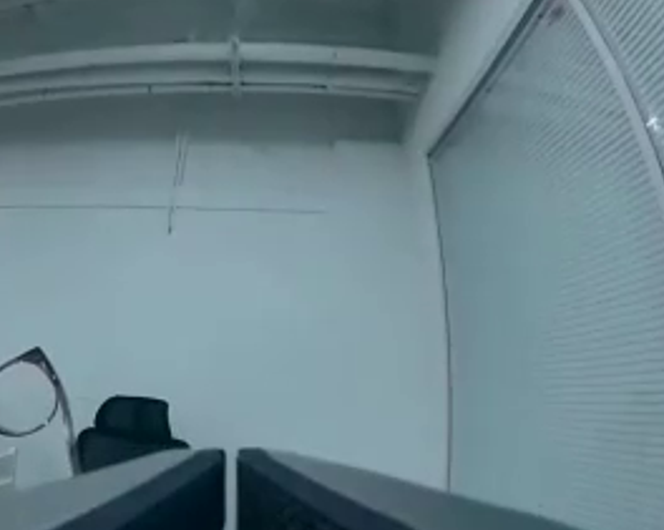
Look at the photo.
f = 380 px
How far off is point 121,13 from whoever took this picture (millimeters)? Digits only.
2099

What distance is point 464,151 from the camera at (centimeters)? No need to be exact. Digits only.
166

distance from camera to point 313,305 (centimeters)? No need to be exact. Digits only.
193

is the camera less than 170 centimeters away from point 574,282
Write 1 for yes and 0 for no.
1

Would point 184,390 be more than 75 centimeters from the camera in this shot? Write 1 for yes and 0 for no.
1

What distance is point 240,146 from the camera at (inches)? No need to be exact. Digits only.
85

